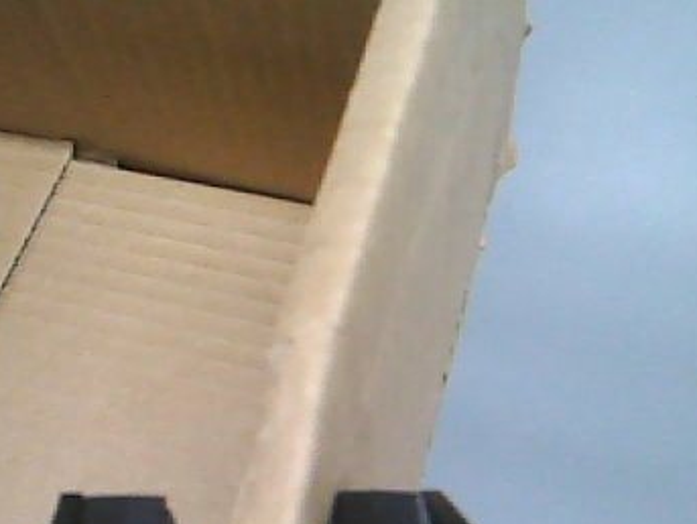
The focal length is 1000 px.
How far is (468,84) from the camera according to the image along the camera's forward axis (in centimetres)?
16.5

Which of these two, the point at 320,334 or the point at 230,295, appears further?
the point at 230,295

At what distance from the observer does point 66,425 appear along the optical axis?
0.297 meters

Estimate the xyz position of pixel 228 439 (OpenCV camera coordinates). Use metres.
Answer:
(-0.036, 0.053, 0.297)

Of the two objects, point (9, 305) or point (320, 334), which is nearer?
point (320, 334)

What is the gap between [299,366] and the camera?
0.319ft

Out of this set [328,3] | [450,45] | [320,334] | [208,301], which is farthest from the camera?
[208,301]

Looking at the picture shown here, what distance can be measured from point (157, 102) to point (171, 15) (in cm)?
3.9

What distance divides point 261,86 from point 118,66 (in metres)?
0.044

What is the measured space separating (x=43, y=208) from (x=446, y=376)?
14.8cm

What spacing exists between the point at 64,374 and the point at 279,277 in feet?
0.247

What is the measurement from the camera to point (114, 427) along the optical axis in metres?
0.295

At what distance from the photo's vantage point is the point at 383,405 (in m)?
0.137

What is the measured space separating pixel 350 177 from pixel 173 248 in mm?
228

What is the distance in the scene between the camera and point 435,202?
0.151 m

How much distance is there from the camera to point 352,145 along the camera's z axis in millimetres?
111

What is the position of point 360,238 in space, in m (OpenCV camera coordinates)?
(0.001, -0.002, 0.105)

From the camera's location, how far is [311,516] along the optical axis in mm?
96

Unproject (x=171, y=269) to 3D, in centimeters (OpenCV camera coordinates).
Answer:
(-5.8, 0.2, 32.5)

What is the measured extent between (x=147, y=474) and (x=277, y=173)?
0.102 meters

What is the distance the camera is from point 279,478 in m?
0.093

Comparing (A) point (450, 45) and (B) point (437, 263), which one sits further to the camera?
(B) point (437, 263)

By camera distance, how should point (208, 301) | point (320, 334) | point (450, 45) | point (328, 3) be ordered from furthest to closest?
1. point (208, 301)
2. point (328, 3)
3. point (450, 45)
4. point (320, 334)
